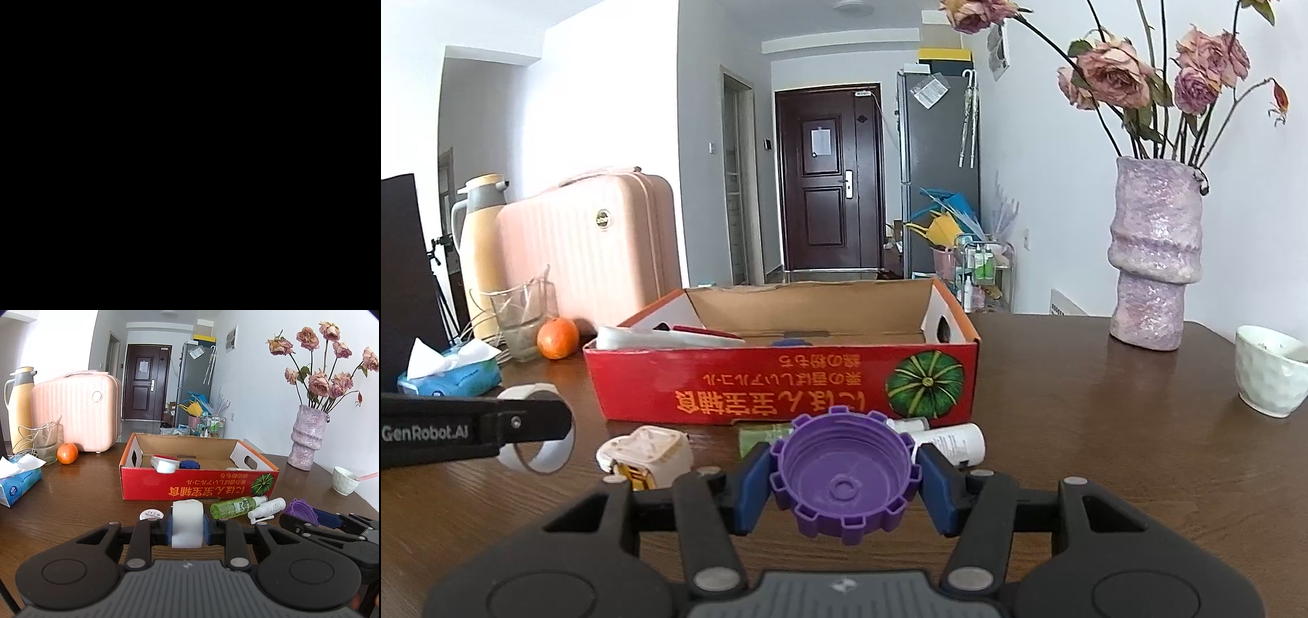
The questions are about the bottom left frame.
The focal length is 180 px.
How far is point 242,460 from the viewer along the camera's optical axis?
507 mm

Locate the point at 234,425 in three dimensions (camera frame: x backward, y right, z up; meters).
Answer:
(-1.832, 0.493, 0.457)

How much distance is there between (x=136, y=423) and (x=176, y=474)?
4.23 m

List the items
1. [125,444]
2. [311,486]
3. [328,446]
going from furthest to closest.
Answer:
[328,446] > [125,444] > [311,486]

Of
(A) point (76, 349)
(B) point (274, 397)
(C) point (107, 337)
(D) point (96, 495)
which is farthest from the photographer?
(C) point (107, 337)

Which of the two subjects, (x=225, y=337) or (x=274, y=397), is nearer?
(x=274, y=397)

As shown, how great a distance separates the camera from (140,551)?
67 mm

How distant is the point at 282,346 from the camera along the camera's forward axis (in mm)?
335

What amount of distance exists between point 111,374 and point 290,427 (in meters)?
3.77

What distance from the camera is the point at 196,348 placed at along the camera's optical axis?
2.50 metres

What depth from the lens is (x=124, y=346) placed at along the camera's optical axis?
11.344 ft

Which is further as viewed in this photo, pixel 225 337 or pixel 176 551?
pixel 225 337

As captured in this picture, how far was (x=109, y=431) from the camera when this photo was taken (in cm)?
46.7

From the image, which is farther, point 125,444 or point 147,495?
point 125,444

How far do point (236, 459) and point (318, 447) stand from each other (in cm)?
33.9

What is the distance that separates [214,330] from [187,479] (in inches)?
142.11

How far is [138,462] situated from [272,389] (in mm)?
1179

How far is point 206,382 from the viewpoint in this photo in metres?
2.80

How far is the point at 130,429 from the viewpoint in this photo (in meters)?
3.72

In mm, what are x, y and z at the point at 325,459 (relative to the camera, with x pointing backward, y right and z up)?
(-664, 652, 42)

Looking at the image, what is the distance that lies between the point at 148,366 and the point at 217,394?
256.6 centimetres

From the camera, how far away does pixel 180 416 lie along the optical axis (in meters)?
3.02

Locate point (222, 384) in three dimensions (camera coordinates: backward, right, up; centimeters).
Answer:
(-224.7, 47.3, 117.2)
